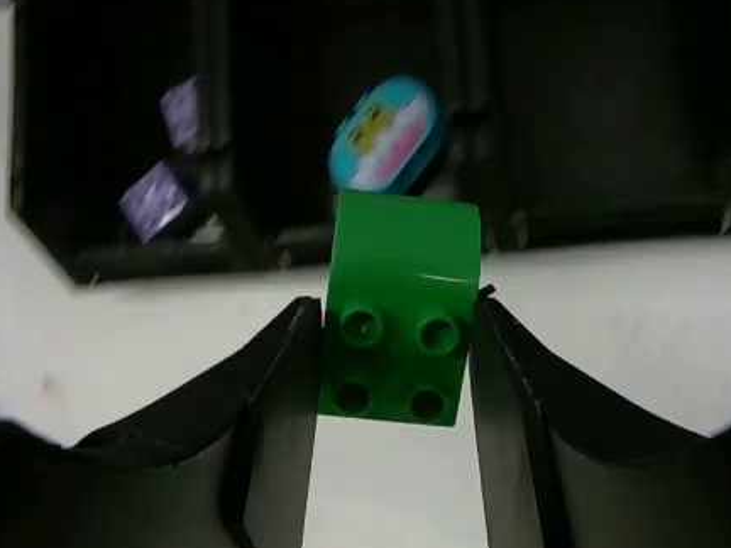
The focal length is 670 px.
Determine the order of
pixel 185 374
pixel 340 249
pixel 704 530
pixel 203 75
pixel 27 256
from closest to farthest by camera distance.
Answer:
1. pixel 704 530
2. pixel 340 249
3. pixel 203 75
4. pixel 185 374
5. pixel 27 256

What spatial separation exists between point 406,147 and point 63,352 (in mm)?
256

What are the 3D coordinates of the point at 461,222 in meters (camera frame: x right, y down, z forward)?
(0.021, -0.011, 0.145)

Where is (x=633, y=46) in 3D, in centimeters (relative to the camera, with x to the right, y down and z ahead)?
(13.9, -11.8, 33.1)

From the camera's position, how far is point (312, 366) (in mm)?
131

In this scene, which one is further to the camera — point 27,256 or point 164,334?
point 27,256

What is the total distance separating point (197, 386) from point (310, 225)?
0.28 m

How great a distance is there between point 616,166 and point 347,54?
16.2 centimetres

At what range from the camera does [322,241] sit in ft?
1.09

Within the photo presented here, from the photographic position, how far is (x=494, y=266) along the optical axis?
0.35 meters

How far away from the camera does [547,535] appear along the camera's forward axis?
0.220 feet

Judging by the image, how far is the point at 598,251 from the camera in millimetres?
336

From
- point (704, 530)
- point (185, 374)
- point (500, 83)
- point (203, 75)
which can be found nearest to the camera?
point (704, 530)

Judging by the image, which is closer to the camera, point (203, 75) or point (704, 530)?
point (704, 530)

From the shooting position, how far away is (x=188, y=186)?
39.6 cm

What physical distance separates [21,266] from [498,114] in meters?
0.33

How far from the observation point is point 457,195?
0.969 feet

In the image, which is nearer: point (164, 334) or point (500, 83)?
point (500, 83)

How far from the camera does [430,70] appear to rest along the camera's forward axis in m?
0.36

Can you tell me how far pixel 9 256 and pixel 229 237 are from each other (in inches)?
7.77

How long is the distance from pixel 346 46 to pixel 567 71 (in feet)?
0.41

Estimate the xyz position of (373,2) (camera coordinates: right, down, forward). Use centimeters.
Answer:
(0.4, -15.6, 37.1)

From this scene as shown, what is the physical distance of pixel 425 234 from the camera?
0.14 meters
